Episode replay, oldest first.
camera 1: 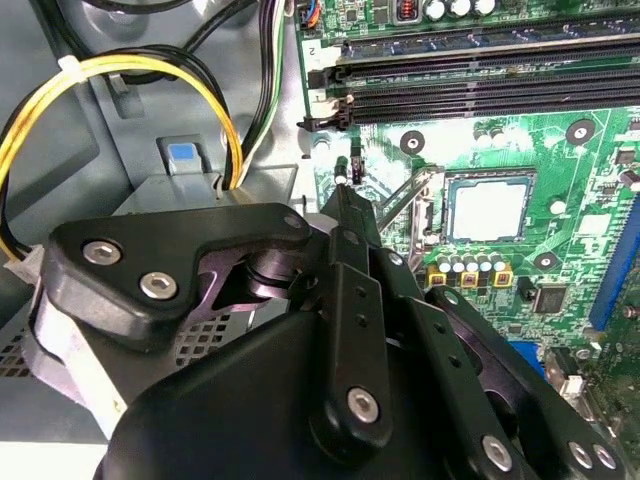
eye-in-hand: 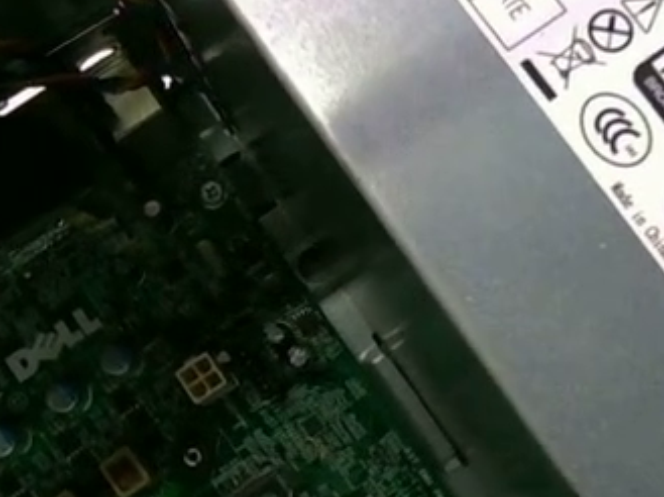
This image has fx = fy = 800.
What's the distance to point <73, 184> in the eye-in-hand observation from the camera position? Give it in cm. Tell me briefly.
Estimated at 19.5 centimetres.
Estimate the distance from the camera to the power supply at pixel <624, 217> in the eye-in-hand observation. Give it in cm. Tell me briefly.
Its depth is about 7.5 centimetres.
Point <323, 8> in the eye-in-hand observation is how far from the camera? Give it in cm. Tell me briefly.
I'd estimate 8.1 centimetres.
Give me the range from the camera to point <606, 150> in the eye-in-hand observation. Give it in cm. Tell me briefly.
7.6 centimetres, roughly.
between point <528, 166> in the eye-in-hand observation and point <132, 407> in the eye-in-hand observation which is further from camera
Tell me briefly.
The farther one is point <132, 407> in the eye-in-hand observation.
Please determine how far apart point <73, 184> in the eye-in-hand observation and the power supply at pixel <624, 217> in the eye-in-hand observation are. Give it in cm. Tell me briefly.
Looks like 14.9 centimetres.
